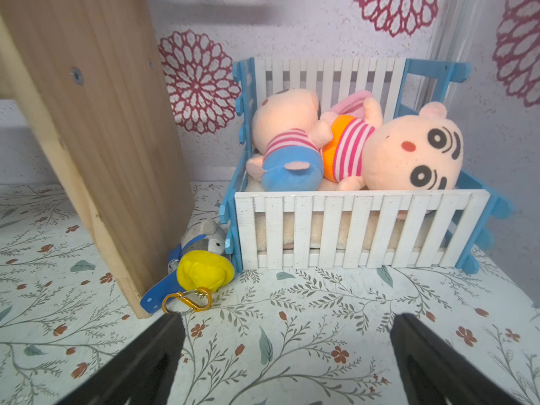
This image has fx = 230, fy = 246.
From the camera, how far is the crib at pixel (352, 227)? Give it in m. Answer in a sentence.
In this image, the depth of the crib at pixel (352, 227) is roughly 0.248 m.
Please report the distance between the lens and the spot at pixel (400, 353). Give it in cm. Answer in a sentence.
In this image, the depth of the spot at pixel (400, 353) is roughly 8.8 cm.
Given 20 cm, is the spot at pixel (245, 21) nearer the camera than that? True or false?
false
